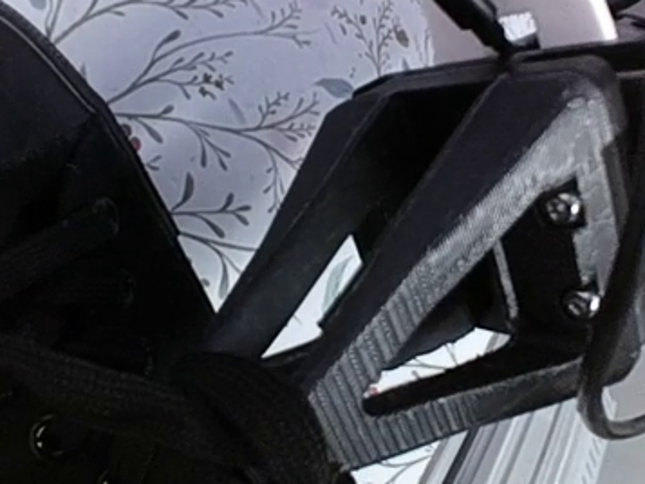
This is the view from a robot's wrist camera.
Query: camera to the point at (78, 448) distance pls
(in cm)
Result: 11
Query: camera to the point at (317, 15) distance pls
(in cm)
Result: 27
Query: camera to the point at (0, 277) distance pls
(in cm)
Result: 11
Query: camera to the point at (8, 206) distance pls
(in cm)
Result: 11
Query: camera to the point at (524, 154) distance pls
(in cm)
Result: 10
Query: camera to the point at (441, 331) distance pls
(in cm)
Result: 16
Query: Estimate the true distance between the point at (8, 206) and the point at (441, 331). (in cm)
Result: 11
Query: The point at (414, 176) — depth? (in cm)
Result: 14
